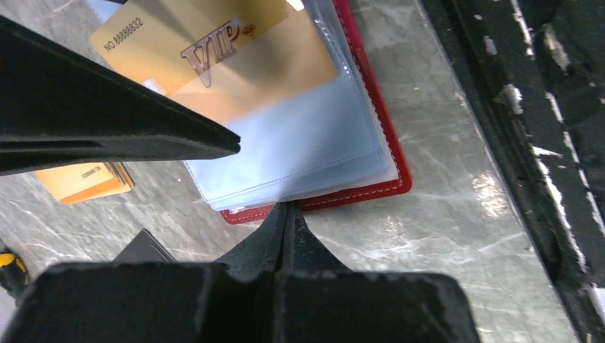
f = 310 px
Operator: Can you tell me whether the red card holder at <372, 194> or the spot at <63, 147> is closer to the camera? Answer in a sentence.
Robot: Of the red card holder at <372, 194> and the spot at <63, 147>, the one in front from the camera's view is the spot at <63, 147>.
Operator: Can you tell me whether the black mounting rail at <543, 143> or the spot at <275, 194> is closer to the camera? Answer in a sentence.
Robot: Of the black mounting rail at <543, 143> and the spot at <275, 194>, the one in front from the camera's view is the black mounting rail at <543, 143>.
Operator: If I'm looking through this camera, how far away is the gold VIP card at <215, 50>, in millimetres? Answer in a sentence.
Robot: The camera is separated from the gold VIP card at <215, 50> by 112 mm.
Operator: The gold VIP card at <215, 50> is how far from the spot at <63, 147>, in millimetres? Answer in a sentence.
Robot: The direct distance between the spot at <63, 147> and the gold VIP card at <215, 50> works out to 60 mm.
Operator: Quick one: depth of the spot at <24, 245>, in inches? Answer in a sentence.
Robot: The range from the camera to the spot at <24, 245> is 13.0 in.
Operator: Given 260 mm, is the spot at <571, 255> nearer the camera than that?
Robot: yes
